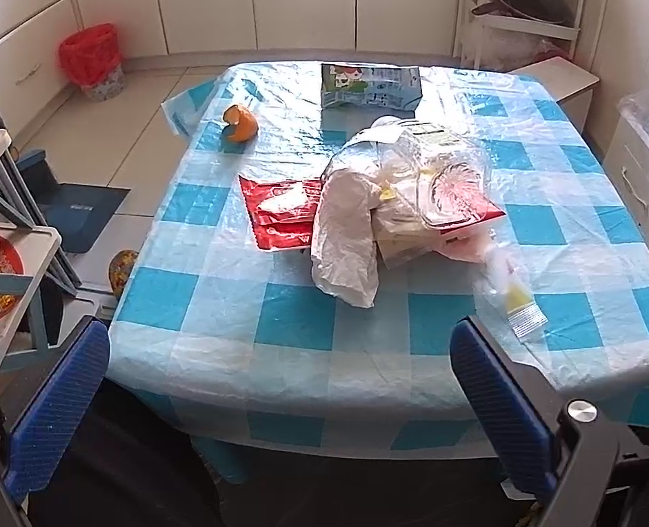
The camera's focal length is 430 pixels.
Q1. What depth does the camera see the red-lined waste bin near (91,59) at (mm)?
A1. 1217 mm

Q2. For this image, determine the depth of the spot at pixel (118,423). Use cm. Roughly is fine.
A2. 27 cm

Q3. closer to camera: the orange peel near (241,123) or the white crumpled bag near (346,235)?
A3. the white crumpled bag

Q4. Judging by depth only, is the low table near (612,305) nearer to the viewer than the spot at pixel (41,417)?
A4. nope

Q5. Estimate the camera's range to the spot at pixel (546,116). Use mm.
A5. 508 mm

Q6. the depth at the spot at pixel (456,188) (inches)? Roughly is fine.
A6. 12 in

